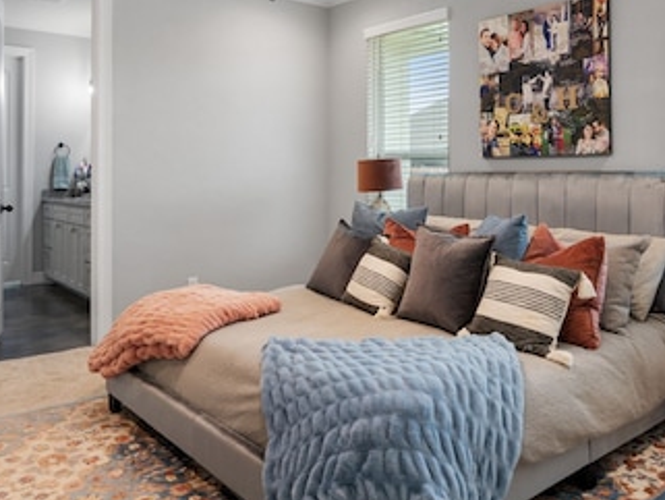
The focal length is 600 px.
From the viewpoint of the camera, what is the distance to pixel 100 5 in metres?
4.09

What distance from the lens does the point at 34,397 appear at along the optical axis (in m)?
3.41

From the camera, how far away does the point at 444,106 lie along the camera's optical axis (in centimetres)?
431

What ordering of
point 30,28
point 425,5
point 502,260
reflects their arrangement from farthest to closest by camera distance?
point 30,28 → point 425,5 → point 502,260

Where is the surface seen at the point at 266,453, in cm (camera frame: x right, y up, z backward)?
(-19, -60, -192)

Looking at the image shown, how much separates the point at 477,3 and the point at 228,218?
98.5 inches

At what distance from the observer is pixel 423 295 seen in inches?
108

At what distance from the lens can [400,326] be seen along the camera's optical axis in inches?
108

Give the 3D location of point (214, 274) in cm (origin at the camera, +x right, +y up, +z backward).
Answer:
(-91, -17, -485)

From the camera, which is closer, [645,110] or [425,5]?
[645,110]

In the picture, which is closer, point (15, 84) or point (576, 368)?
point (576, 368)

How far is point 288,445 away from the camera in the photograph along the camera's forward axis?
6.04 feet

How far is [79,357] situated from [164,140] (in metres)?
1.59

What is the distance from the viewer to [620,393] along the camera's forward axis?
235 cm

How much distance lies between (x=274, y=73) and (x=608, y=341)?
3.52 meters

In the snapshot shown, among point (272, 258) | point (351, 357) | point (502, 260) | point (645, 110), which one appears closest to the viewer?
point (351, 357)

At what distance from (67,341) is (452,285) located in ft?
10.3

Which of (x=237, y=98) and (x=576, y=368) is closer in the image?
(x=576, y=368)

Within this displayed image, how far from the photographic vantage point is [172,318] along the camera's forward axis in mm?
2692

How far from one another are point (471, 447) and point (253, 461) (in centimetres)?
71

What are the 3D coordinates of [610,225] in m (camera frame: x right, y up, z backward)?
(1.47, 0.14, -3.11)

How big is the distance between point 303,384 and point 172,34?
3439 millimetres

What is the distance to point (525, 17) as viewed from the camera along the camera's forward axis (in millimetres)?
3555
